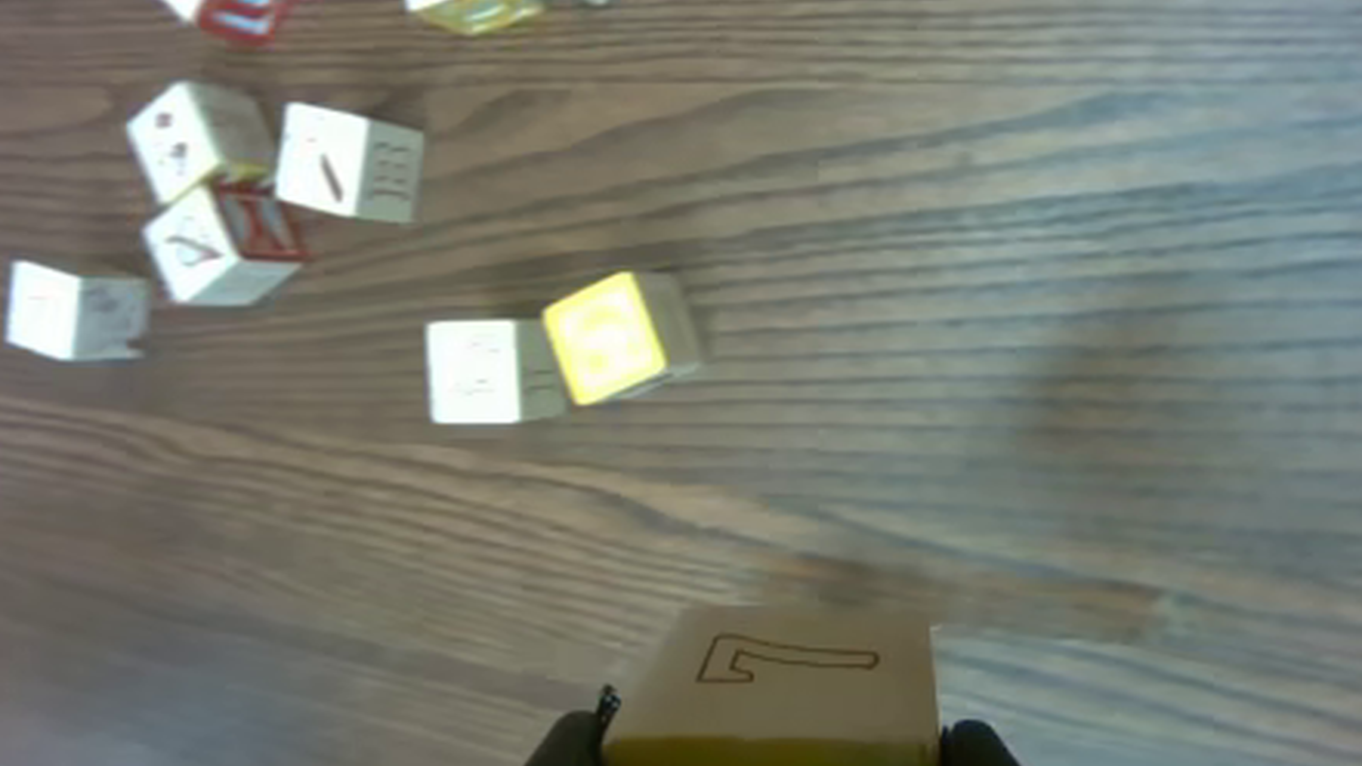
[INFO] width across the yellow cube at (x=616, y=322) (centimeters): 3.9
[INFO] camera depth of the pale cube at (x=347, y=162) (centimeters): 30.4
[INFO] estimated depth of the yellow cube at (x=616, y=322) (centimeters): 27.8
